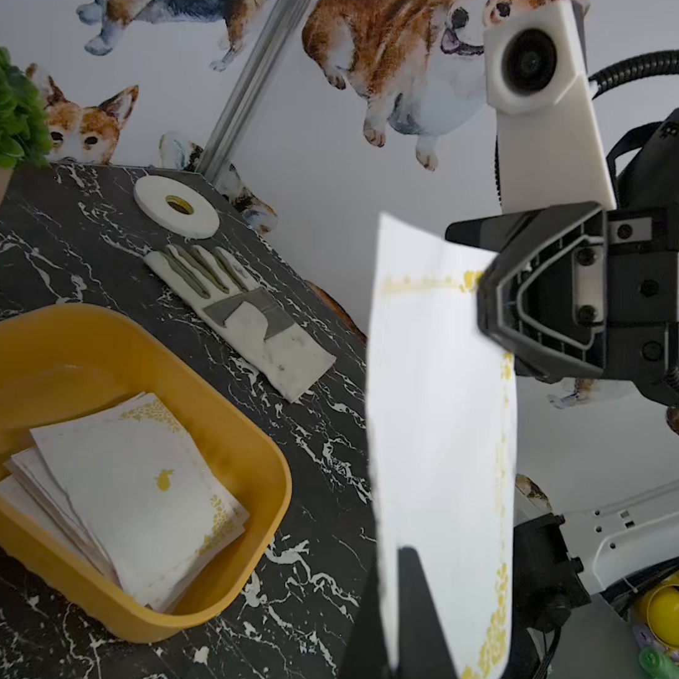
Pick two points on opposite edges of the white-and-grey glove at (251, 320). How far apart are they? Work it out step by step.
Actual size ~ 25.4 cm
Opposite edges: (174, 244), (314, 382)
Apparent size = sqrt((314 - 174)**2 + (382 - 244)**2) = 197 px
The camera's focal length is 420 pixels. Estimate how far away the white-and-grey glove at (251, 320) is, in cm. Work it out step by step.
Depth = focal length * actual size / apparent size = 420 * 25.4 / 197 = 54.2 cm
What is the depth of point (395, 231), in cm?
8.9
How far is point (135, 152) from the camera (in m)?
0.657
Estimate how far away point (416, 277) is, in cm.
9.6
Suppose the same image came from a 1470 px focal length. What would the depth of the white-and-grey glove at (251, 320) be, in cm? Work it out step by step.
Depth = focal length * actual size / apparent size = 1470 * 25.4 / 197 = 189.5 cm
